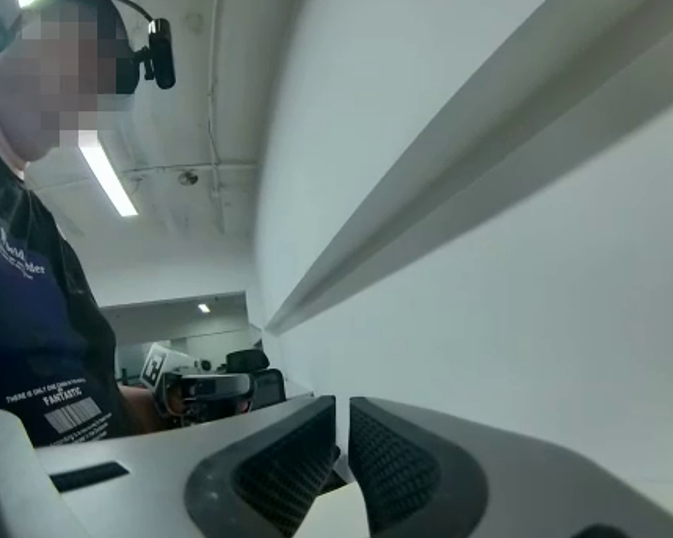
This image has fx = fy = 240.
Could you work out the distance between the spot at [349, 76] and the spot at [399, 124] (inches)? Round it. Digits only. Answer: 13
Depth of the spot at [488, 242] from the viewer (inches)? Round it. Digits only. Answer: 18
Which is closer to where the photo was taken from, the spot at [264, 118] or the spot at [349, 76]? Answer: spot at [349, 76]
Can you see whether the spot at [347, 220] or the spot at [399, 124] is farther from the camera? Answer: spot at [347, 220]
